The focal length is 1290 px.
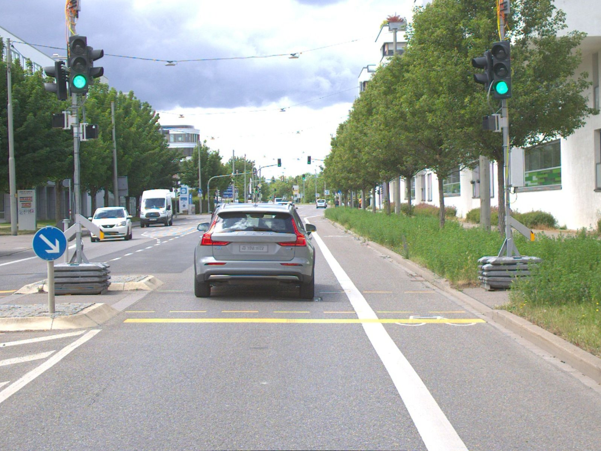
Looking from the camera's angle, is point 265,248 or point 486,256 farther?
point 486,256

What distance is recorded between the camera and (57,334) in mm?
14823

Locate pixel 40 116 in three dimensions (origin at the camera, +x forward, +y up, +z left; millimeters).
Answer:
(69677, 5857, 14112)

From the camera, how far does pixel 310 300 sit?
1997 centimetres

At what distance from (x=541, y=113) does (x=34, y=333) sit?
50.6ft

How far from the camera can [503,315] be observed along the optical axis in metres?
16.4

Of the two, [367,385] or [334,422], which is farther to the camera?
[367,385]

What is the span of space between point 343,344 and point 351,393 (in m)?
3.36

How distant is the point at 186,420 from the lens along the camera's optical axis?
909 centimetres

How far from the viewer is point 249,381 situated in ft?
36.1

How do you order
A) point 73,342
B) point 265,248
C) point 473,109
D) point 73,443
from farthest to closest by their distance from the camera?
point 473,109 → point 265,248 → point 73,342 → point 73,443

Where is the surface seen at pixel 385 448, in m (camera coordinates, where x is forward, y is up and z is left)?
(8.09, -1.39, -0.54)

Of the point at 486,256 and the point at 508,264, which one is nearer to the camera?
the point at 508,264

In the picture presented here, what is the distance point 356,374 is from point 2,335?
16.9 feet

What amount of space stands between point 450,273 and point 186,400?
14.2 m

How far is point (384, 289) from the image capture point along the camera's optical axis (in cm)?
2226

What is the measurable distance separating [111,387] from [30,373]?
1.20m

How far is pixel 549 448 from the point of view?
8.09m

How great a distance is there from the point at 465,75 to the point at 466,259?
5.81 m

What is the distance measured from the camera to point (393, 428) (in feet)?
28.9

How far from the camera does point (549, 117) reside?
2809 cm

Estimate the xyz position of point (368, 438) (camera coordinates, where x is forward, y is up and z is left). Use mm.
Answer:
(8430, -1381, -444)

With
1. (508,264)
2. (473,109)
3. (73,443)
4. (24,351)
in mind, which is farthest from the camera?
(473,109)
